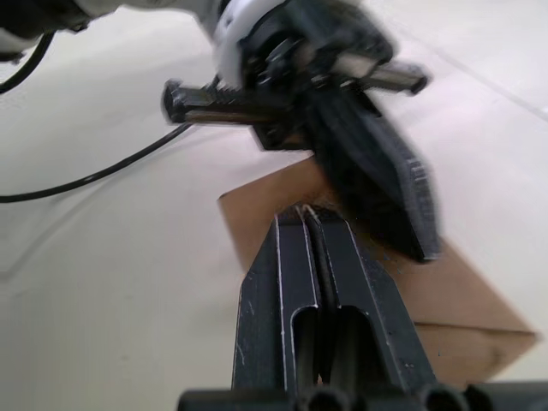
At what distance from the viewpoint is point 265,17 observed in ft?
0.417

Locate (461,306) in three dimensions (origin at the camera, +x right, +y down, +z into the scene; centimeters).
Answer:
(5.3, 3.0, 9.5)

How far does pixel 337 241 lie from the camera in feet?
0.249

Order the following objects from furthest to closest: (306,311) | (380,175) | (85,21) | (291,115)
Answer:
(85,21) → (291,115) → (380,175) → (306,311)

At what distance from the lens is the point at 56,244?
200mm

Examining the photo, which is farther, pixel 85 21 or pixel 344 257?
pixel 85 21

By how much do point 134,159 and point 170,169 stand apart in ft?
0.102

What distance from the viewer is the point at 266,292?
0.065 meters

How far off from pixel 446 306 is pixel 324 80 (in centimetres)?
8.4

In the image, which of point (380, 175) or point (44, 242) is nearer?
point (380, 175)

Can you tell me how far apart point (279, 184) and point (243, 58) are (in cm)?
5.4

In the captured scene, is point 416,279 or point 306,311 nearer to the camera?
point 306,311

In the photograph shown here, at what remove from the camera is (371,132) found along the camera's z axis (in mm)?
107

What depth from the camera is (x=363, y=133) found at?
0.108 metres

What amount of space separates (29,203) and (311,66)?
8.23 inches

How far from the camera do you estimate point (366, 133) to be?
0.108 m

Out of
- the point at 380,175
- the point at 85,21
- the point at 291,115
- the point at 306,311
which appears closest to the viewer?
the point at 306,311

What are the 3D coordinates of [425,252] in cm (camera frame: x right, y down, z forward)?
(4.2, 1.4, 9.3)

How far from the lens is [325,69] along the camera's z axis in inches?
4.70

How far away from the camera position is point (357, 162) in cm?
10.6

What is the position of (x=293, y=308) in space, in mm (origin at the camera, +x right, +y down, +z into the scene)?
(3, 19, 60)

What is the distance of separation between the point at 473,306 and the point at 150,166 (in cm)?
20.5

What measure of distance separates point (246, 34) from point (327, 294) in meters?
0.110
